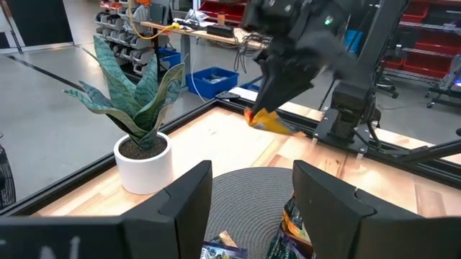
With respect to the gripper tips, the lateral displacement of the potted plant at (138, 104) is 14.5 centimeters left.
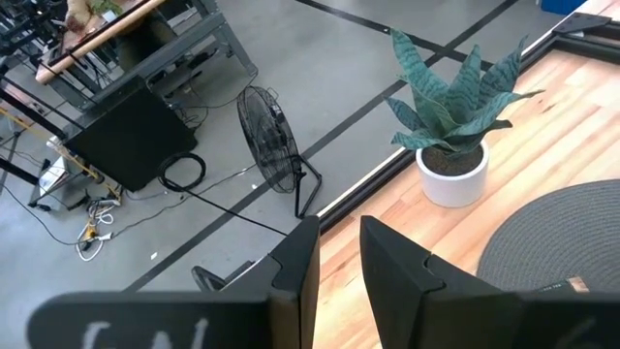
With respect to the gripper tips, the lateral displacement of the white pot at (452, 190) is 18.3 centimeters right.
